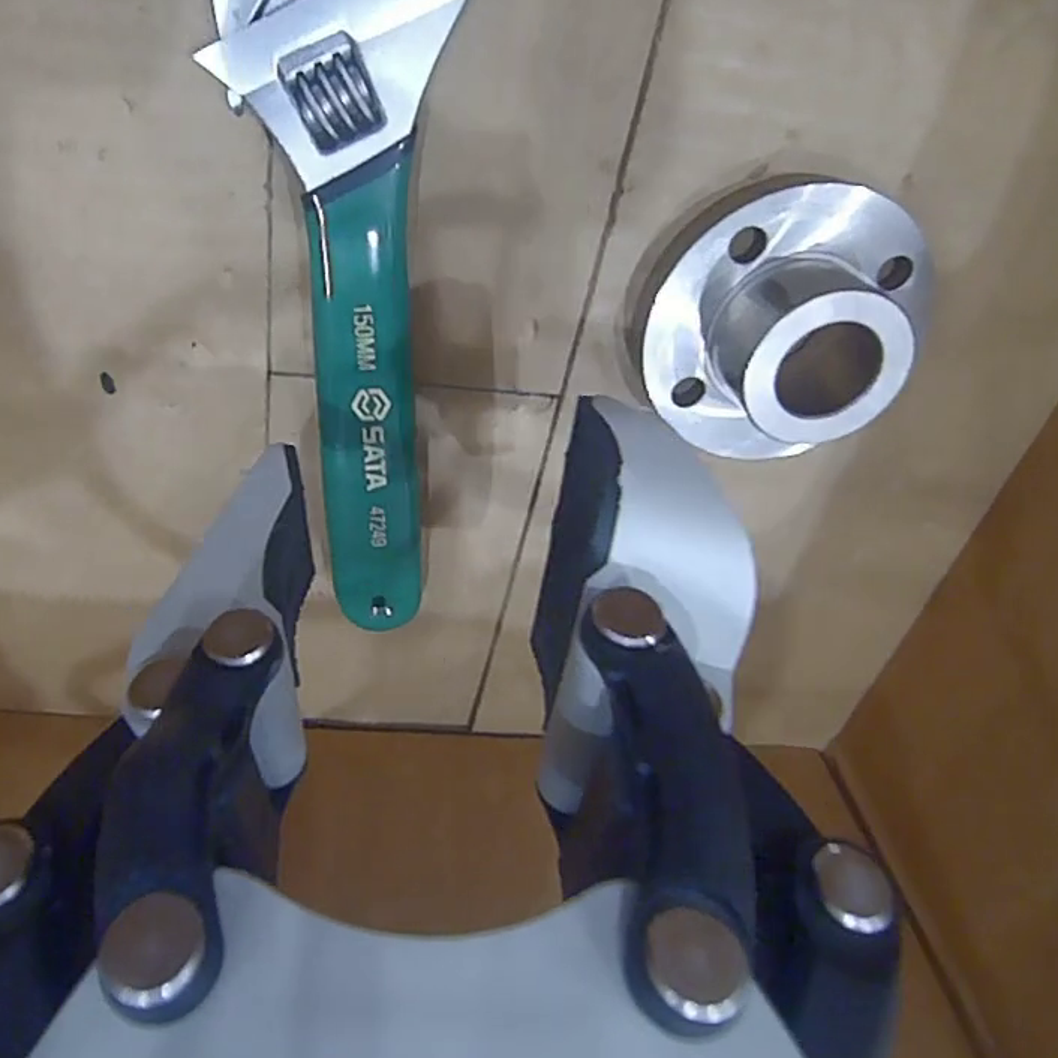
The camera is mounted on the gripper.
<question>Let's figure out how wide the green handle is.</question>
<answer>I'd say 1.9cm.</answer>
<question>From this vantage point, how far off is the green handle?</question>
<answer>Around 12.5cm.</answer>
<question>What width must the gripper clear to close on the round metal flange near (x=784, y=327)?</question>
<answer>I'd say 6.1cm.</answer>
